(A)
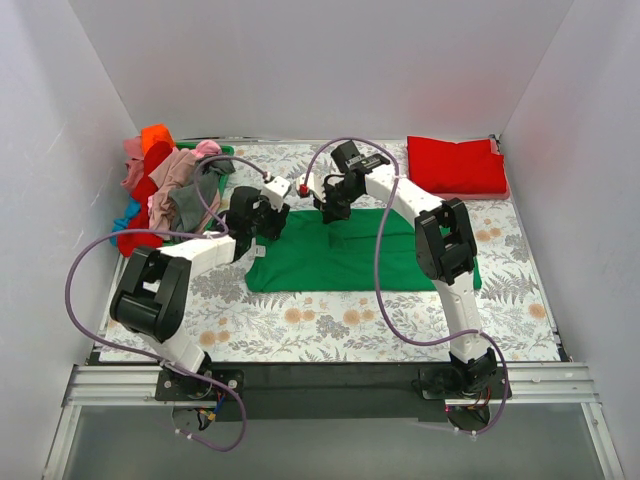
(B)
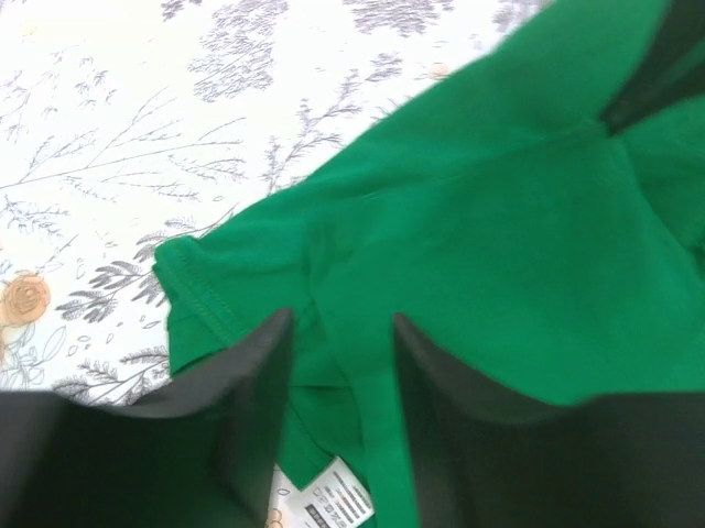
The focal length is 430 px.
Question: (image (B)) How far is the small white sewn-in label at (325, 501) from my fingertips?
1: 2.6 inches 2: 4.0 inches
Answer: 2

